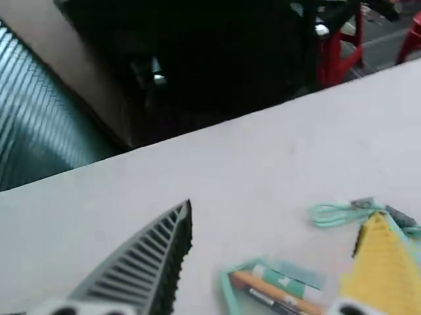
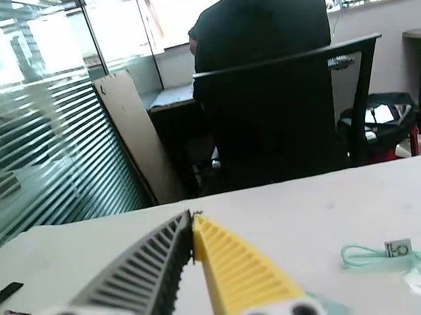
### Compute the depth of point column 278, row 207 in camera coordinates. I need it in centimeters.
49.6 cm.

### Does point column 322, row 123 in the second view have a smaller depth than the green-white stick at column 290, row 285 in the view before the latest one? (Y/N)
N.

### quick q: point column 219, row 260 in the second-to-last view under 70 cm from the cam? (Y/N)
Y.

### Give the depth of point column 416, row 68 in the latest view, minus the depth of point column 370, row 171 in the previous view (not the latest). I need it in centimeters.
150.9 cm.

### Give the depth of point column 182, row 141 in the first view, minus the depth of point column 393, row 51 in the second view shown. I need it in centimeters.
-140.2 cm.

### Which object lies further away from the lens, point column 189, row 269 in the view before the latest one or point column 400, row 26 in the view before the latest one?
Point column 400, row 26 in the view before the latest one.

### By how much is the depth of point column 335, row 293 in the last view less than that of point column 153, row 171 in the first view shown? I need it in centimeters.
12.0 cm.

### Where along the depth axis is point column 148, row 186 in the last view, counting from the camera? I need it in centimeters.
118.0 cm.

